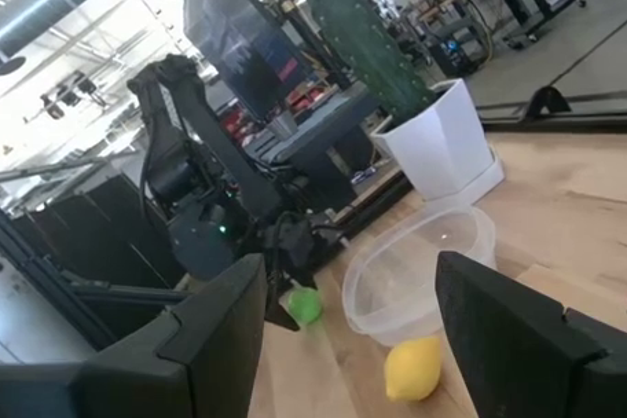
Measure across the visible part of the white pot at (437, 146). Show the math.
Actual span: about 11.3 cm
Edges: (405, 175), (483, 131)
Span in pixels = sqrt((483 - 405)^2 + (175 - 131)^2) = 90 px
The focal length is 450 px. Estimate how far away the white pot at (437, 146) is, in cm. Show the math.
Depth = focal length * actual span / span in pixels = 450 * 11.3 / 90 = 56.5 cm
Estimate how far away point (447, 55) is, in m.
5.051
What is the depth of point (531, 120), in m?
0.642
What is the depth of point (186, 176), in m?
0.520
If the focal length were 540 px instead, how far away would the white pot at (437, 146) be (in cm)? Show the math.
Depth = focal length * actual span / span in pixels = 540 * 11.3 / 90 = 67.8 cm
